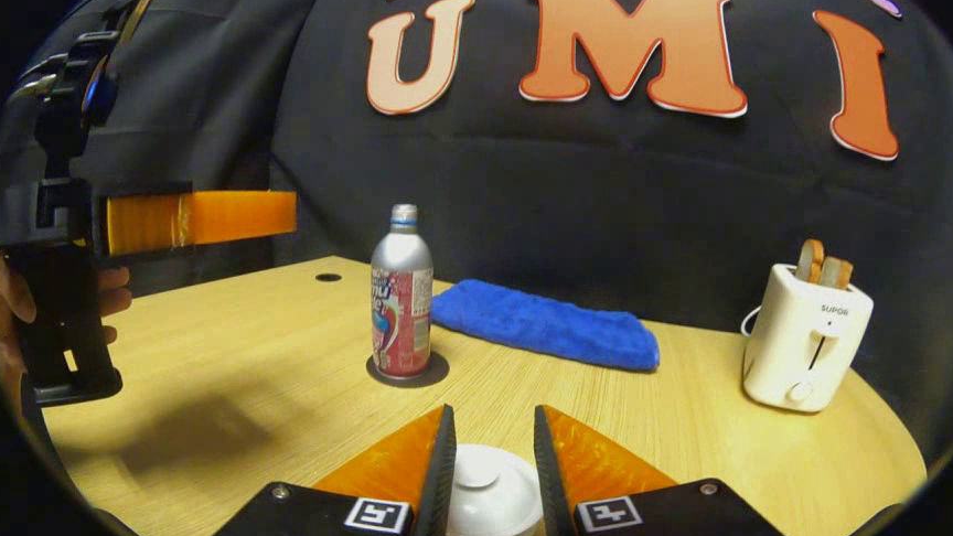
Find the depth of the bottle. Report lengths in cm. -> About 31.9cm.
Find the depth of the blue cloth. Report lengths in cm. -> About 51.1cm.
Find the depth of the white lid at (493, 512). Report lengths in cm. -> About 12.7cm.
open gripper how much for the bottle (cm)? -> About 5.9cm.
